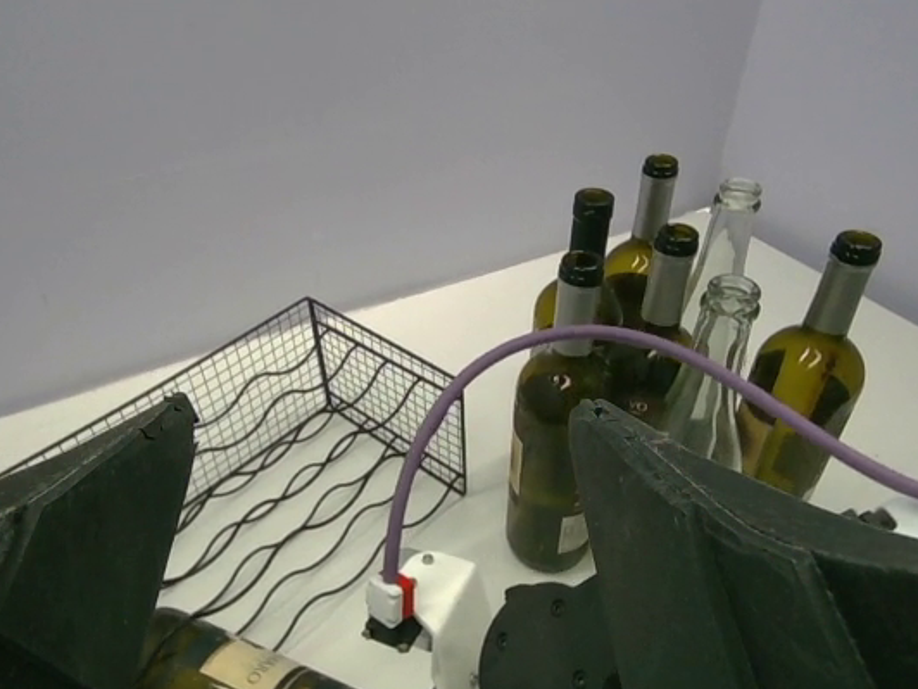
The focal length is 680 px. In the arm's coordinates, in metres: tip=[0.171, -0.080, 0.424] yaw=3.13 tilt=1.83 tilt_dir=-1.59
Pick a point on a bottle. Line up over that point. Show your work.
Bottle: at (238, 674)
Going straight down, the gripper lands: below the picture
Error right in the picture ≈ -0.112 m
Error up in the picture ≈ 0.108 m
Picture right, in the arm's axes = (cos(yaw), sin(yaw)) = (cos(3.13), sin(3.13)) = (-1.000, 0.012)
Picture up, in the arm's axes = (-sin(yaw), cos(yaw)) = (-0.012, -1.000)
Move = error right · picture right + error up · picture up = -0.112 · (-1.000, 0.012) + 0.108 · (-0.012, -1.000) = (0.111, -0.109) m
New position = tip + move = (0.171, -0.080) + (0.111, -0.109) = (0.282, -0.189) m
Distance to move = √(0.111² + (-0.109)²) = 0.156 m
Lined up already (within 0.02 m)? 0.156 ≥ 0.02, so no
